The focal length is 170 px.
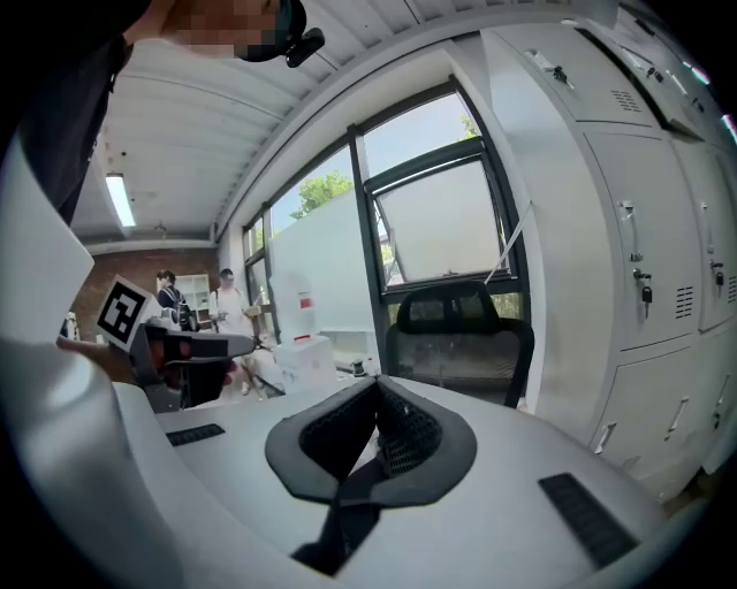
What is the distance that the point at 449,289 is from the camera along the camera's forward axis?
56.6 centimetres

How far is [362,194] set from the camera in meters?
1.197

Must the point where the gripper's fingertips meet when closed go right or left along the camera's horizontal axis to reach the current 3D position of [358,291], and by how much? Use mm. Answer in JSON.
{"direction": "left", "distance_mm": 116}

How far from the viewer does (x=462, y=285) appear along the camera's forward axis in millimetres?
536

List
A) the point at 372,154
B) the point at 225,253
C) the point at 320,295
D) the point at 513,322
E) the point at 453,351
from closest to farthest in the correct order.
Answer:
the point at 513,322, the point at 453,351, the point at 372,154, the point at 320,295, the point at 225,253

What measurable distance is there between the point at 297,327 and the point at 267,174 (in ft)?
5.913

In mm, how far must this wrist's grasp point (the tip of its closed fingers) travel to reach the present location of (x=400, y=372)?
596

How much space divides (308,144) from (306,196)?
0.535 m

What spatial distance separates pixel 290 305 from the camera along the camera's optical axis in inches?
39.84

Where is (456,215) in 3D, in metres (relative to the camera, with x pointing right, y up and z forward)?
(0.552, 0.515, 1.041)

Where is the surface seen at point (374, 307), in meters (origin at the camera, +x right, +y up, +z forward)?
(0.007, -0.108, 1.232)

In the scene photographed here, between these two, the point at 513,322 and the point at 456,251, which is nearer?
the point at 513,322

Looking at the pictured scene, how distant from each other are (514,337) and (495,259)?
31.52 inches

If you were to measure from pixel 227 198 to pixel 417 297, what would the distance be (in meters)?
3.331

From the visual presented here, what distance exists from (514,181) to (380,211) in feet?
3.019

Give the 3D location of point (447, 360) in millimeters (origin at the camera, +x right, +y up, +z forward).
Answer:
(248, -230, 540)

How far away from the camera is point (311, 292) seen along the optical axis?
1.116 m

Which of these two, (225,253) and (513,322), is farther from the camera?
(225,253)

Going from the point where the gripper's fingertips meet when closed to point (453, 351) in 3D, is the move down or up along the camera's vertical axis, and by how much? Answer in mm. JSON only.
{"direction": "down", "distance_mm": 145}

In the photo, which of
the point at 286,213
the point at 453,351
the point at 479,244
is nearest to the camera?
the point at 453,351

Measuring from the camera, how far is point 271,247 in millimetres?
2152

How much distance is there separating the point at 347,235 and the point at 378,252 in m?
0.371

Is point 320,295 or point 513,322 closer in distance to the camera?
point 513,322

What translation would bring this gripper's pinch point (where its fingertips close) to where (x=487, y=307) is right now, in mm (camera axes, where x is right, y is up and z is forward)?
(337, 9, 344)

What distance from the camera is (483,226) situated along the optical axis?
0.984 m

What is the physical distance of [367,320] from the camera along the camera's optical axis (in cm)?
138.4

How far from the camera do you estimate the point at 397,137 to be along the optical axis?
1077 millimetres
